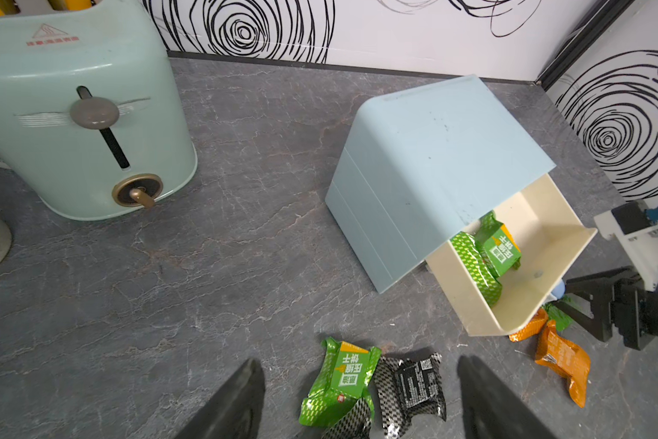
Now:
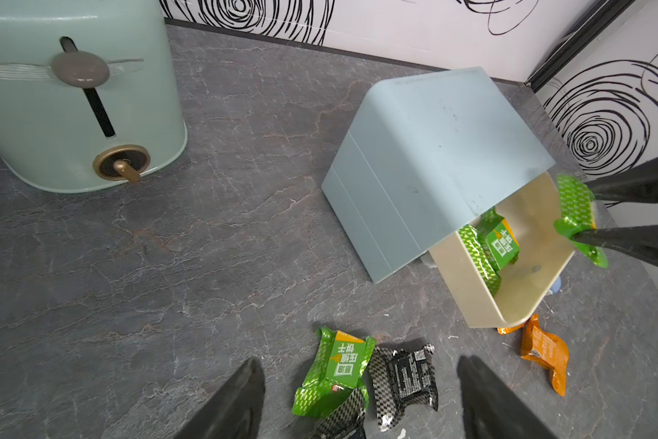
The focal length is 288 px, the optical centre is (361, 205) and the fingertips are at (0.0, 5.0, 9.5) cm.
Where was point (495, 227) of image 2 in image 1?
[494, 233]
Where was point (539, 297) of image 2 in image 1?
[538, 303]
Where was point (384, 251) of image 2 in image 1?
[385, 262]
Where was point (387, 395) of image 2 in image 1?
[393, 405]
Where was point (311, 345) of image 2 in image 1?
[317, 356]
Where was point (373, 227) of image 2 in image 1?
[373, 238]
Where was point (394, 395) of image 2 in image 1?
[400, 405]
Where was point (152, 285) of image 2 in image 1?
[167, 302]
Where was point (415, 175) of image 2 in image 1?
[405, 188]
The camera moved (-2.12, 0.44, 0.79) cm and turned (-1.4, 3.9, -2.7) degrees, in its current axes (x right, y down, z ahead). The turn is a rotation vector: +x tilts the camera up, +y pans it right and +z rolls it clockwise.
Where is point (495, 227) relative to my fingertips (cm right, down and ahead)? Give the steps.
Same point in image 1: (494, 233)
Lens distortion: small
With the camera's turn undone = (494, 233) rotated by (1.4, -3.9, 2.7) degrees = (469, 231)
Parallax in x = 469 - 495 = -26 px
Pixels from centre = 469 - 361 = 108 px
Depth = (focal length * move right - pixels from centre * move ahead) / parallax = (288 * (-2.12) - 108 * 0.79) / (-26) = (-610.56 - 85.32) / (-26) = -695.88 / (-26) = 26.8 cm
Right of the camera ≈ 12.6 cm
Down from the camera ≈ 1.9 cm
From the fingertips = (right, down, depth) - fingertips = (12.6, 1.9, 26.8) - (0.0, 5.0, 9.5) = (12.6, -3.1, 17.3) cm
Between the fingers? no
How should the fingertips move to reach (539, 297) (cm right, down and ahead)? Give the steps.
Same point in image 1: (538, 303)
Lens distortion: small
With the camera's turn undone = (538, 303) rotated by (1.4, -3.9, 2.7) degrees = (506, 299)
Parallax in x = 506 - 539 = -33 px
Pixels from centre = 506 - 361 = 145 px
Depth = (focal length * move right - pixels from centre * move ahead) / parallax = (288 * (-2.12) - 145 * 0.79) / (-33) = (-610.56 - 114.55) / (-33) = -725.11 / (-33) = 22.0 cm
Right of the camera ≈ 13.6 cm
Down from the camera ≈ 6.6 cm
From the fingertips = (right, down, depth) - fingertips = (13.6, 6.6, 22.0) - (0.0, 5.0, 9.5) = (13.6, 1.6, 12.5) cm
Between the fingers? no
